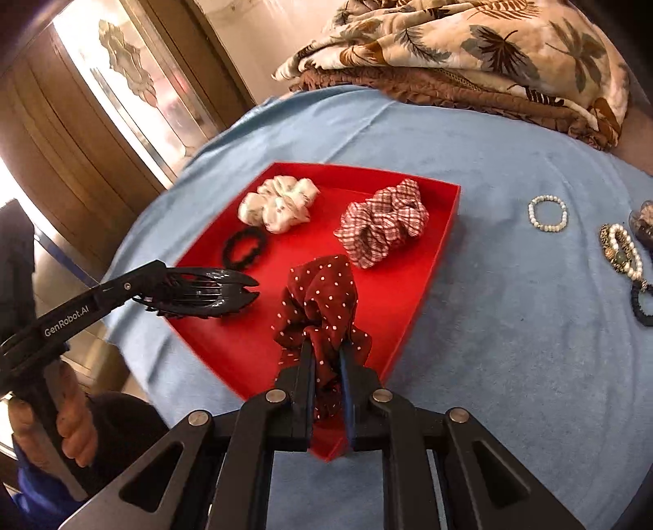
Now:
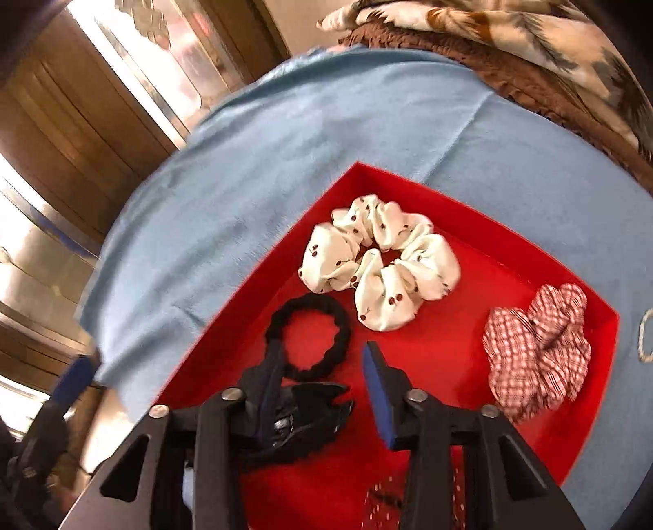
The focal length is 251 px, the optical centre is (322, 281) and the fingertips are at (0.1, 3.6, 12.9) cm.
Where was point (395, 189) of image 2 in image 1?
[294, 170]
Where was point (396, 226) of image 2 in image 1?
[287, 183]
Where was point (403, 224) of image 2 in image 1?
[292, 182]
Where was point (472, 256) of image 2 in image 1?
[343, 193]
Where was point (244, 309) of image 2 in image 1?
[208, 245]
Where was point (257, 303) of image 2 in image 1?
[216, 239]
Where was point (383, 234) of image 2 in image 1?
[280, 188]
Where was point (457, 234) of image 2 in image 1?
[334, 185]
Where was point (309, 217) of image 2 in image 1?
[244, 192]
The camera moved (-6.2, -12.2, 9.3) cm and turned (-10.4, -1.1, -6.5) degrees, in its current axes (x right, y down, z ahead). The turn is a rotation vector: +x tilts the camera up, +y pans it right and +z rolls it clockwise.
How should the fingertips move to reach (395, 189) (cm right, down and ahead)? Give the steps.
Match in image 1: (294, 170)
Lens distortion: too large to triangulate
Depth ≈ 16.6 cm
Right of the camera ≈ 5.3 cm
Down from the camera ≈ -6.6 cm
From the fingertips = (right, down, depth) - fingertips = (5.3, -6.6, 16.6) - (0.1, 3.6, 12.9) = (5.2, -10.2, 3.7) cm
Between the fingers? no
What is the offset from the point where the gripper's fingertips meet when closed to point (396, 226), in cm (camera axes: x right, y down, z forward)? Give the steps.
Match in image 1: (287, 183)
Lens distortion: too large to triangulate
Depth ≈ 14.1 cm
Right of the camera ≈ 4.4 cm
Down from the camera ≈ -3.2 cm
From the fingertips = (right, down, depth) - fingertips = (4.4, -3.2, 14.1) - (0.1, 3.6, 12.9) = (4.3, -6.8, 1.2) cm
Between the fingers? no
